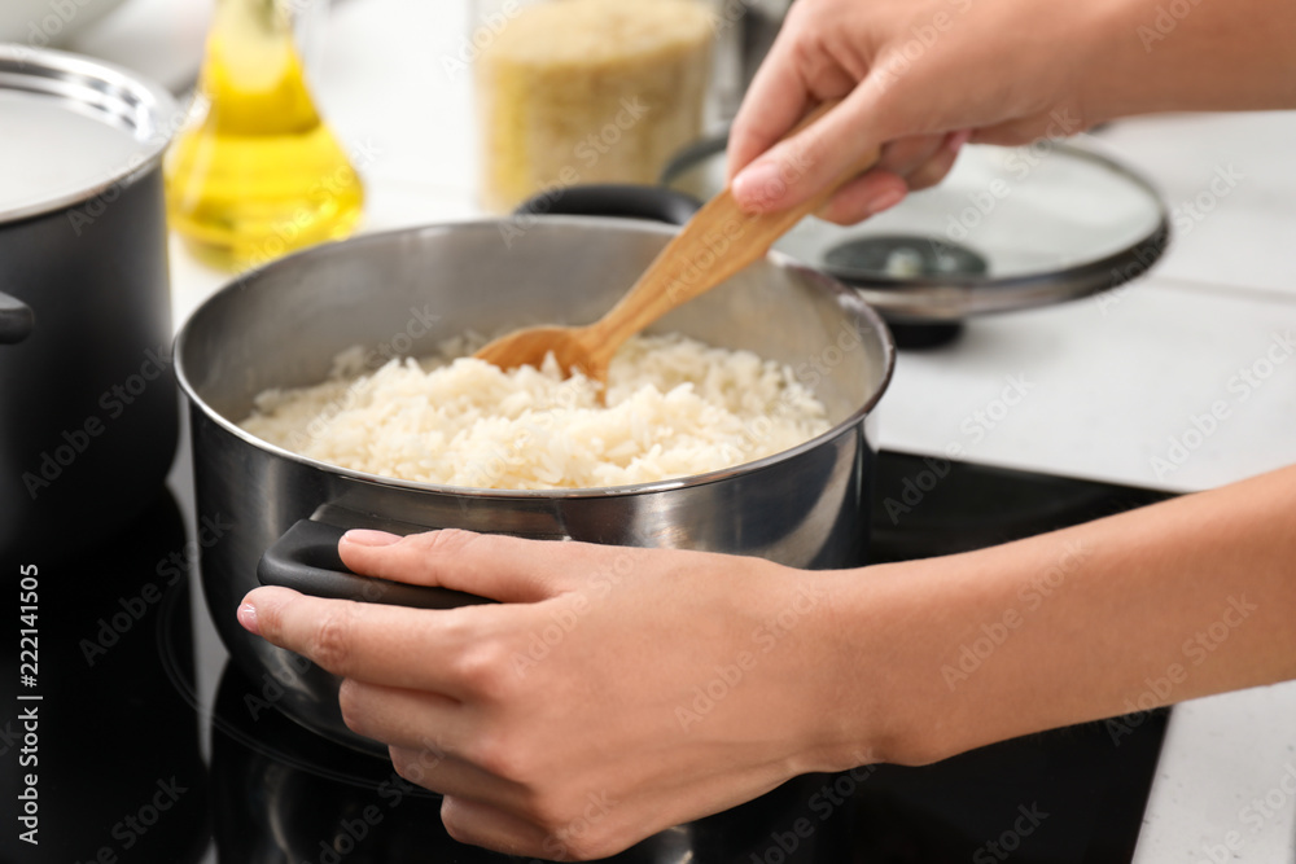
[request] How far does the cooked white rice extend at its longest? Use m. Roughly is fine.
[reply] 0.18
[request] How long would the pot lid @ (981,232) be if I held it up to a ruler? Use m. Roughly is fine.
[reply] 0.21
